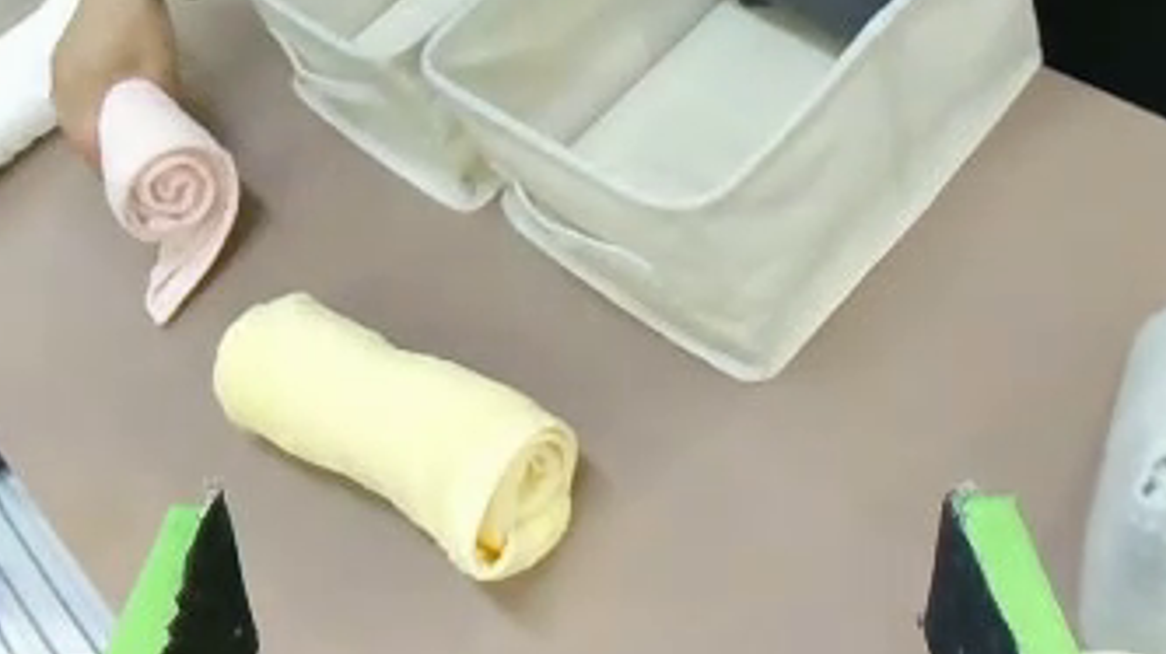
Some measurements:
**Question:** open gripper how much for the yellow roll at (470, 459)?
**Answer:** 7.5 cm

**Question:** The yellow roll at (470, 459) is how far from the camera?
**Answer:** 57.8 cm

